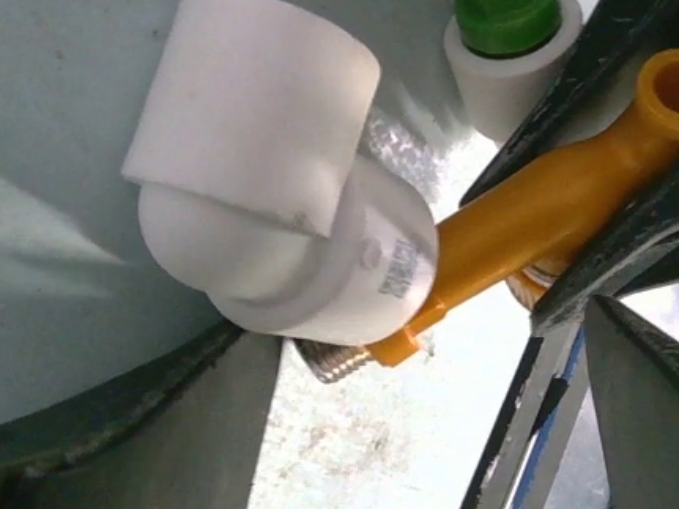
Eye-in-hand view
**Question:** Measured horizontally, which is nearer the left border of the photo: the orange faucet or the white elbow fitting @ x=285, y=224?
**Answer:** the white elbow fitting

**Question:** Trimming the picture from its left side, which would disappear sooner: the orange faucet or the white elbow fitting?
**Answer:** the white elbow fitting

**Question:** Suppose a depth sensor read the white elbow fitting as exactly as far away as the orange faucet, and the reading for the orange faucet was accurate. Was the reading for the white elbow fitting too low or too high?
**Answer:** too high

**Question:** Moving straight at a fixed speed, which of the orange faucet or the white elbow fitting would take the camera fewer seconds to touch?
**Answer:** the white elbow fitting

